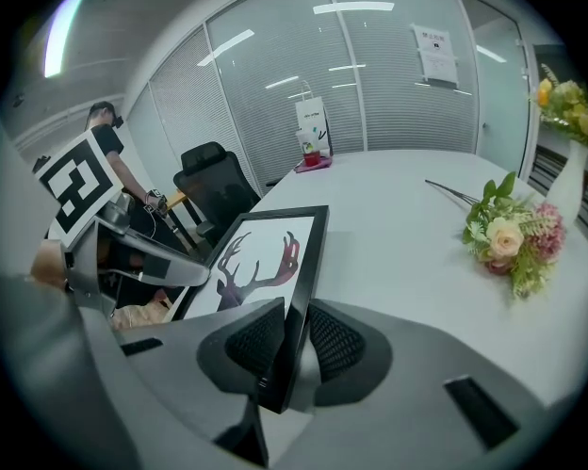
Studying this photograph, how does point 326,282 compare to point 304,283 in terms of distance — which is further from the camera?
point 326,282

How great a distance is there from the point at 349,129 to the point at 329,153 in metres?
0.607

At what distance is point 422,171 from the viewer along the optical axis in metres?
0.301

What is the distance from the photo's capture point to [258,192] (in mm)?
1484

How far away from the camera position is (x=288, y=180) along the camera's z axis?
1.530ft

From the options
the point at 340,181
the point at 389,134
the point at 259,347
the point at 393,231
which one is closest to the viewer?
the point at 259,347

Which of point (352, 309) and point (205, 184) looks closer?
point (352, 309)

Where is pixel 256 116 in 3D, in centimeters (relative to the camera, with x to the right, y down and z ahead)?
(-33.0, -103.1, 99.8)

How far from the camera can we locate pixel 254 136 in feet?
3.683

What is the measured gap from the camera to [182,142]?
128.5 cm

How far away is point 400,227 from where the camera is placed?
6.96 inches

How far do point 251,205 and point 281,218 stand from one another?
1.007 m

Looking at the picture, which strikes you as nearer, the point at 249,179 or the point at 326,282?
the point at 326,282

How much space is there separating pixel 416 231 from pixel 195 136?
6.516 ft

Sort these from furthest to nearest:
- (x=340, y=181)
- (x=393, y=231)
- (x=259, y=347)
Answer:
1. (x=340, y=181)
2. (x=393, y=231)
3. (x=259, y=347)

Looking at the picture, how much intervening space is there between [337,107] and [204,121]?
130.8 cm

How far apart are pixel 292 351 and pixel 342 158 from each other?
2.191ft

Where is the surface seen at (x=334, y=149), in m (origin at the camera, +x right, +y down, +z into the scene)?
(0.335, -0.704, 1.032)

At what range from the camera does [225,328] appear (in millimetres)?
63

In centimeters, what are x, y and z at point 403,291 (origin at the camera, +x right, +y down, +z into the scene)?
(10.7, 5.6, 11.3)

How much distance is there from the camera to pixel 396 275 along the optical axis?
0.128 meters

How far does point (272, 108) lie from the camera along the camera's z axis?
0.935 metres
